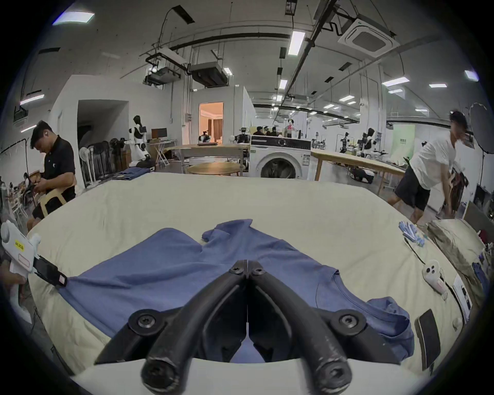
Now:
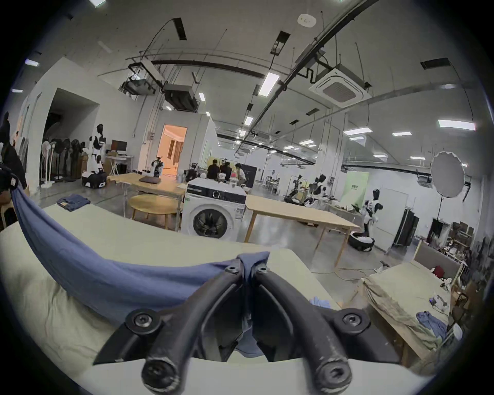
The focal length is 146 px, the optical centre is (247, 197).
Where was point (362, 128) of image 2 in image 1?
[399, 78]
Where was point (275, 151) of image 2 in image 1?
[315, 113]
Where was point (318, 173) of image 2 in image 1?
[365, 128]
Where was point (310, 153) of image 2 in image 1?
[351, 112]
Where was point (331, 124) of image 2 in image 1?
[367, 77]
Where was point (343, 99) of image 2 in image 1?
[374, 48]
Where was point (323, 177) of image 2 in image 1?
[371, 130]
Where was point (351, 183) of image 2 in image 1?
[399, 137]
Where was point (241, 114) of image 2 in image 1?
[273, 80]
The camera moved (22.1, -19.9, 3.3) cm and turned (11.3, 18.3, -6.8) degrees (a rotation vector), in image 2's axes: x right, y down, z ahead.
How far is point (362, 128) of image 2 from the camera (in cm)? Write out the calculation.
Match in image 1: (399, 78)
Lens distortion: too large to triangulate
Estimated depth ≈ 326.2 cm
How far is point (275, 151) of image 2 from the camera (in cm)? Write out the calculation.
Match in image 1: (315, 113)
Lens distortion: too large to triangulate
Estimated depth ≈ 720.7 cm
